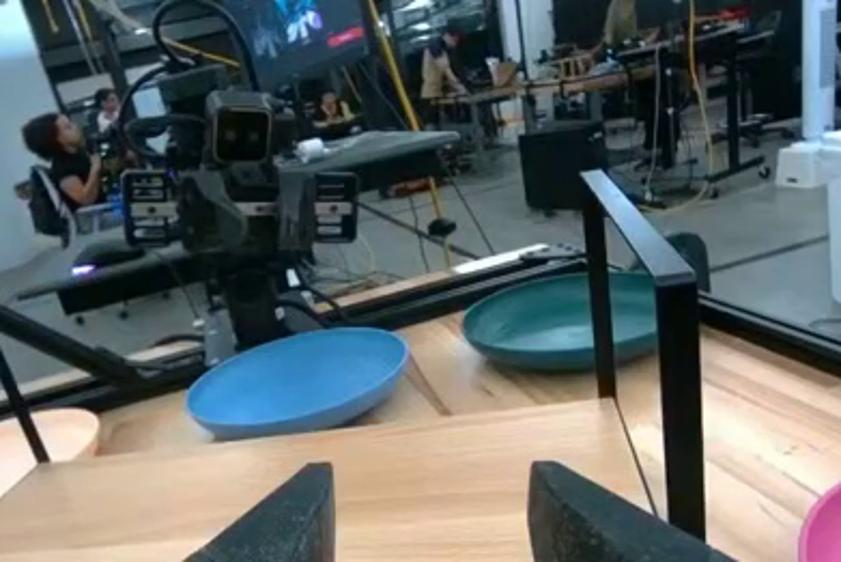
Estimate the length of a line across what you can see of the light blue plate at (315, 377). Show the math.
Physical span ≈ 18.5 cm
Edge pixels: (188, 399), (403, 368)
Span in pixels = √((403 - 188)² + (399 - 368)²) = 217 px
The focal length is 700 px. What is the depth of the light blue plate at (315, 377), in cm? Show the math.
Depth = focal length × physical span / span in pixels = 700 × 18.5 / 217 = 59.7 cm
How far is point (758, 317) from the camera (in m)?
0.54
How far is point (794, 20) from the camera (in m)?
3.66
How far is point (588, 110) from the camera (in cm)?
426.4
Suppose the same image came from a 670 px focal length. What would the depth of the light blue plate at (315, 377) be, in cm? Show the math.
Depth = focal length × physical span / span in pixels = 670 × 18.5 / 217 = 57.1 cm
